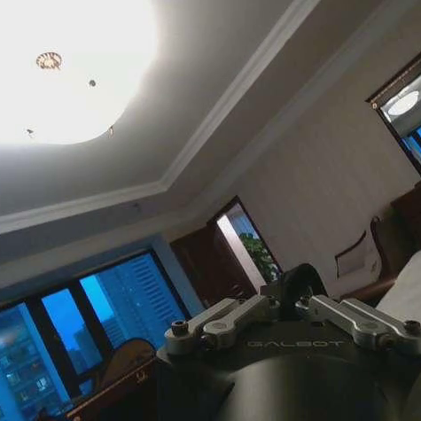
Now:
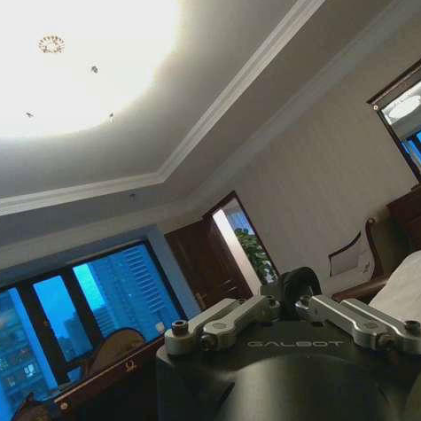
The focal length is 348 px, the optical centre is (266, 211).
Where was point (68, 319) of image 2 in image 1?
[78, 331]
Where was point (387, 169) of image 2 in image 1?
[390, 167]
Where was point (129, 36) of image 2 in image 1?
[125, 48]
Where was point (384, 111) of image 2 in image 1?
[383, 108]
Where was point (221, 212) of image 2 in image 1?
[225, 217]
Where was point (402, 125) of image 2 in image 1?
[402, 122]
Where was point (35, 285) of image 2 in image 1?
[43, 299]
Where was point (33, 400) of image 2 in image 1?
[46, 414]
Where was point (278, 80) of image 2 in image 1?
[276, 83]
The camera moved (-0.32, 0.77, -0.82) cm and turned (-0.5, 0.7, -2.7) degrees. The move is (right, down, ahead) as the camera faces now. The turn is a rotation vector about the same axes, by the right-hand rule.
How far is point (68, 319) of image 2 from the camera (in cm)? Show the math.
Same point in image 1: (78, 331)
Lens distortion: small
Without the rotation = (78, 331) rotated by (0.5, -0.7, 2.7) degrees = (68, 319)
Disparity in x = 68 - 68 = 0 px, too small to triangulate
Depth ~ 464.5 cm
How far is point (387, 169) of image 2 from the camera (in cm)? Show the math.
Same point in image 1: (390, 167)
Lens distortion: small
Without the rotation = (390, 167) rotated by (0.5, -0.7, 2.7) degrees = (387, 170)
Disparity in y = 170 - 169 = 1 px, too small to triangulate
Depth ~ 356.1 cm
